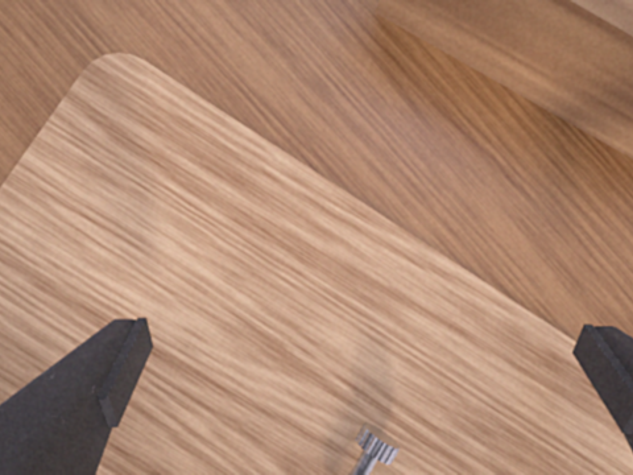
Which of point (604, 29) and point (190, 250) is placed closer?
point (604, 29)

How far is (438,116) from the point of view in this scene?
0.113 m

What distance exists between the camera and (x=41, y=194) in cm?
10.8

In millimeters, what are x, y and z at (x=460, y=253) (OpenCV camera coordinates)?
(36, 4, 112)

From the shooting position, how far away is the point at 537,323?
4.36 inches

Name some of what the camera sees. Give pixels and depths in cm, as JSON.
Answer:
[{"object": "block", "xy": [613, 71], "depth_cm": 9.0}, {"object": "bolt", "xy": [373, 449], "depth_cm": 9.9}]

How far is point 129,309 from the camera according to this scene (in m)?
0.107

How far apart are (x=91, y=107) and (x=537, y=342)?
0.396 feet

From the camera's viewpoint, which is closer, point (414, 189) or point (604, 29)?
point (604, 29)

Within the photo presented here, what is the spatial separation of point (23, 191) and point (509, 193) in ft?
0.381

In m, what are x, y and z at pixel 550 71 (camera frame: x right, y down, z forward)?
(0.052, -0.036, 0.100)

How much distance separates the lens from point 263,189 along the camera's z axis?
11.0 centimetres

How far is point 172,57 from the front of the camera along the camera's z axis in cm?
11.1

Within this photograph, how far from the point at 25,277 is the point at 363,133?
8.6 cm

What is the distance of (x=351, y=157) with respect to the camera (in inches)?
4.39

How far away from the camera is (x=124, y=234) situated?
108 millimetres

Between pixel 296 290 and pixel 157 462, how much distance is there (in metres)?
0.050
